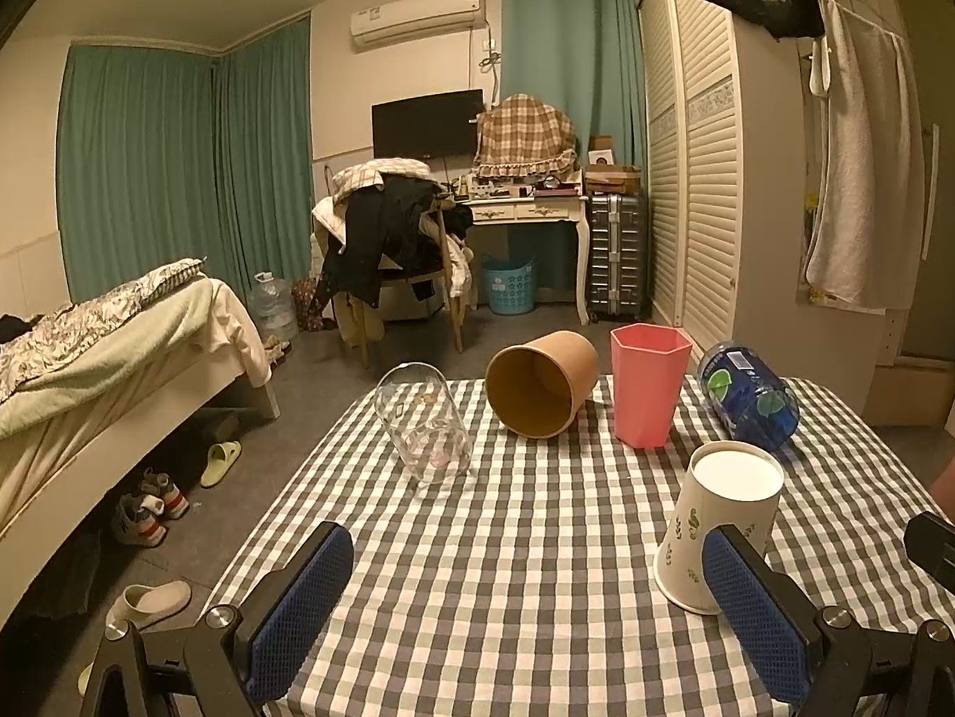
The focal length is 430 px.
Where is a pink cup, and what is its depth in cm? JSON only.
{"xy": [647, 383], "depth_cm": 32.3}
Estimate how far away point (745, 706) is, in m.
0.148
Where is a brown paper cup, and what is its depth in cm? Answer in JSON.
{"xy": [540, 383], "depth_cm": 42.8}
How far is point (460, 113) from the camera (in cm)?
211.1
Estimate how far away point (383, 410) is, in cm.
34.7
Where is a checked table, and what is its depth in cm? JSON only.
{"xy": [516, 590], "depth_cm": 23.3}
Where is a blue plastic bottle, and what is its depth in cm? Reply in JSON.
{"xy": [751, 396], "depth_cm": 31.4}
